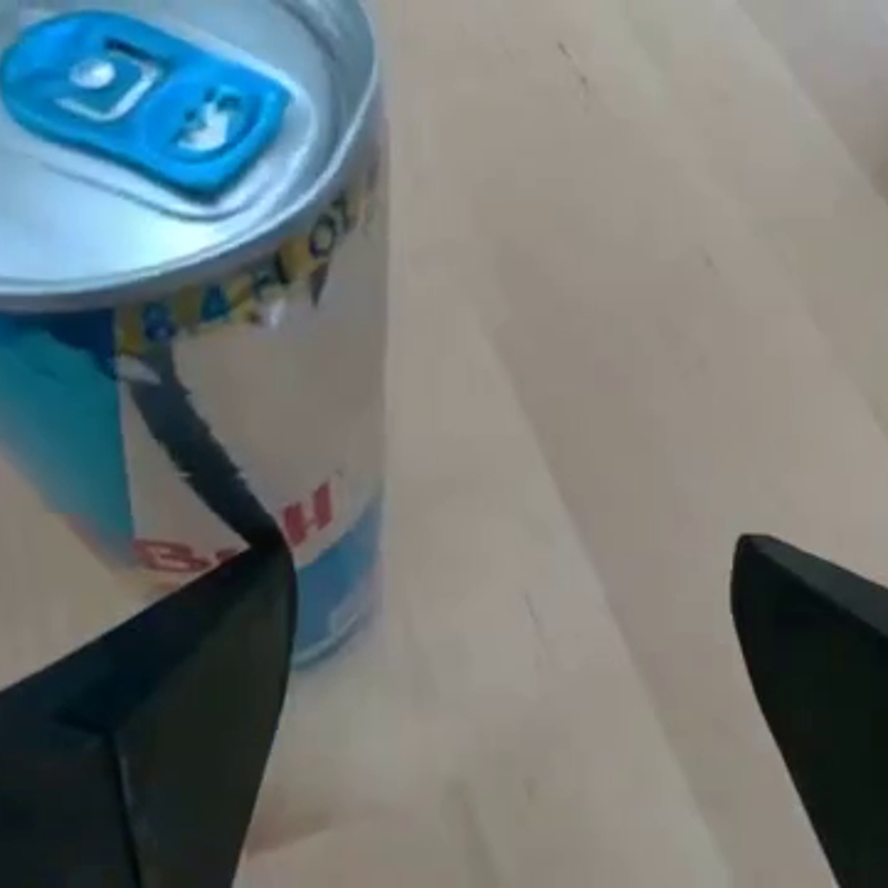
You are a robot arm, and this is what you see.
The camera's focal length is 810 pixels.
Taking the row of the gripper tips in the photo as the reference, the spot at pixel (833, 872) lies below it.
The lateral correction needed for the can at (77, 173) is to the left.
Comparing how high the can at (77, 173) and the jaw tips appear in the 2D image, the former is higher.
